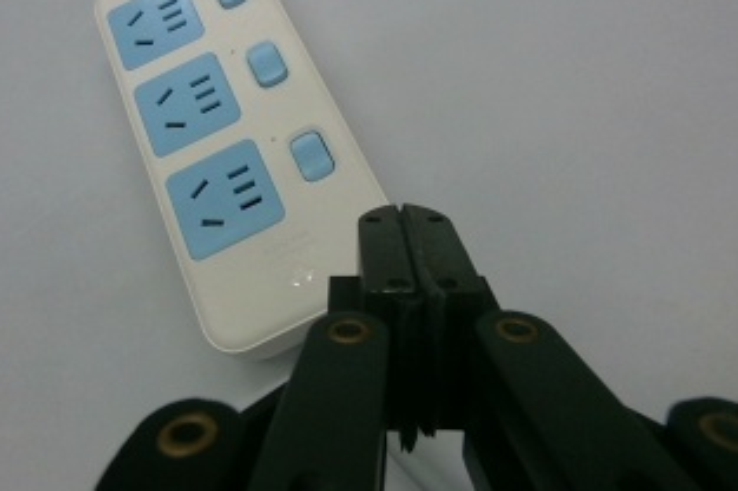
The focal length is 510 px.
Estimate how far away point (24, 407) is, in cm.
18.6
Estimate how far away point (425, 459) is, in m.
0.163
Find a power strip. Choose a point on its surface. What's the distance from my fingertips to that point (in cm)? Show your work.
Where the fingertips would meet: pixel (402, 246), depth ≈ 11.4 cm
Power strip: pixel (265, 187), depth ≈ 17.2 cm
Ahead = object depth − fingertip depth = 17.2 − 11.4 = 5.8 cm
Right of the fingertips ≈ -4.1 cm
Down from the fingertips ≈ -1.6 cm
Straight-line distance = √(ahead² + right² + down²) = √(5.8² + (-4.1)² + (-1.6)²) = 7.3 cm
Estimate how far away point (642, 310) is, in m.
0.171
